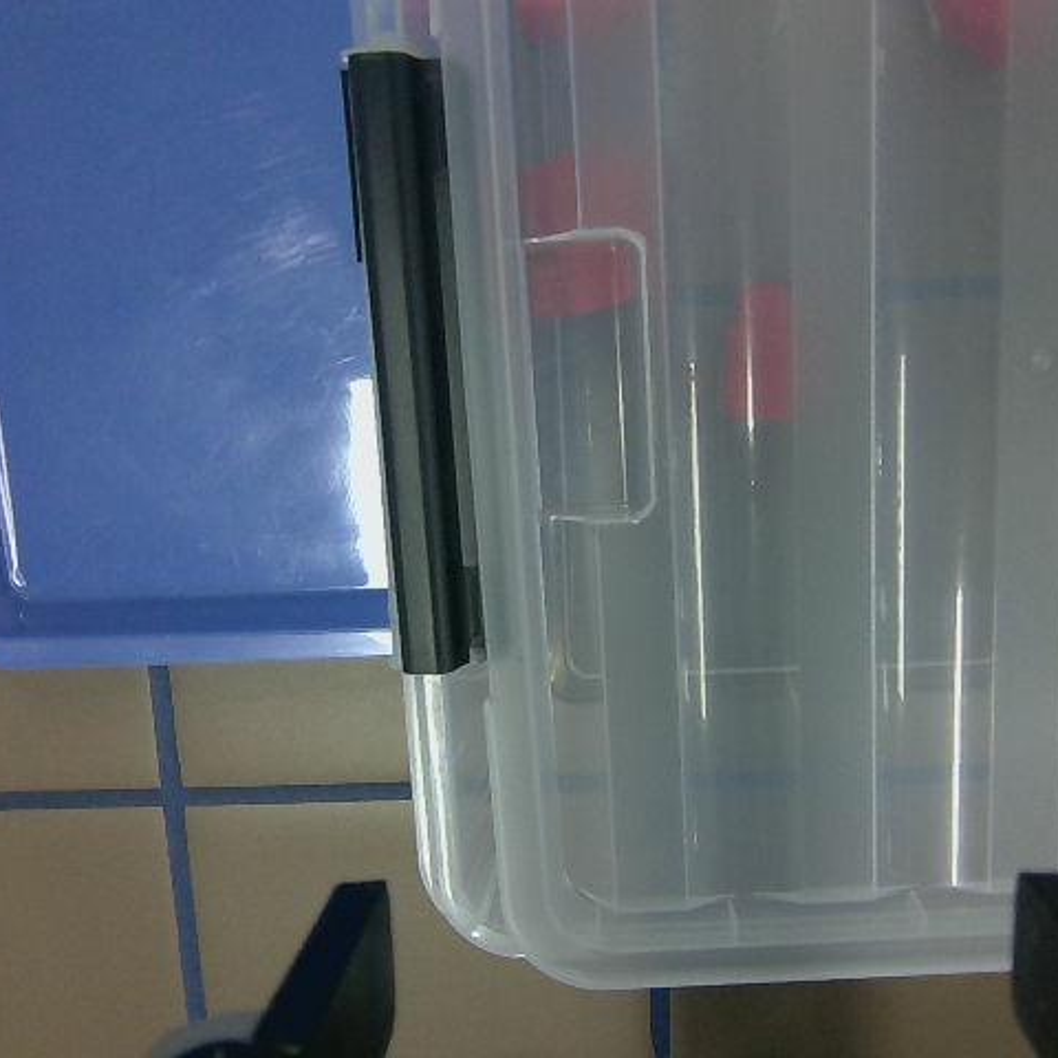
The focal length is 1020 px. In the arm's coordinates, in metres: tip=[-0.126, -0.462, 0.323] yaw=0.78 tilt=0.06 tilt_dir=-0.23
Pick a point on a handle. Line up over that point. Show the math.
Handle: pixel (411, 353)
Spot straight below the gripper: (627, 545)
Error right in the picture ≈ -0.066 m
Error up in the picture ≈ 0.087 m
Picture right, in the arm's axes = (cos(yaw), sin(yaw)) = (cos(0.78), sin(0.78)) = (0.711, 0.703)
Picture up, in the arm's axes = (-sin(yaw), cos(yaw)) = (-0.703, 0.711)
Move = error right · picture right + error up · picture up = -0.066 · (0.711, 0.703) + 0.087 · (-0.703, 0.711) = (-0.108, 0.015) m
New position = tip + move = (-0.126, -0.462) + (-0.108, 0.015) = (-0.234, -0.447) m
Distance to move = √((-0.108)² + 0.015²) = 0.109 m
Lined up before moving (within 0.02 m)? 0.109 ≥ 0.02, so no
